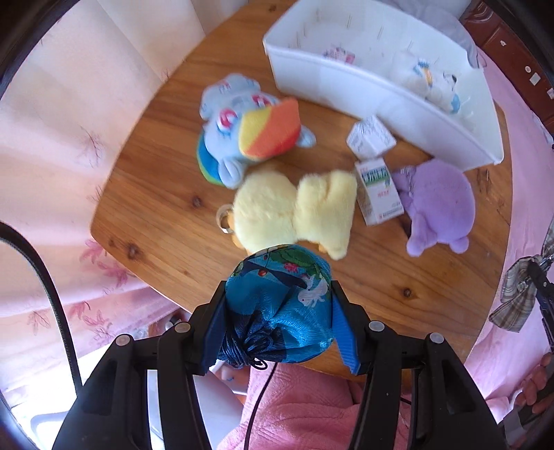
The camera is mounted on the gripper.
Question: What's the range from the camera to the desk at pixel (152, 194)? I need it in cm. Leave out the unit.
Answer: 22.2

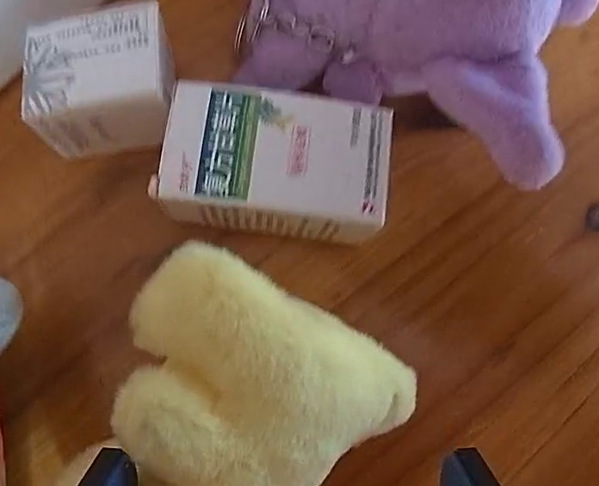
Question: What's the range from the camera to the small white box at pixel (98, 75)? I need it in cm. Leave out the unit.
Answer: 13.4

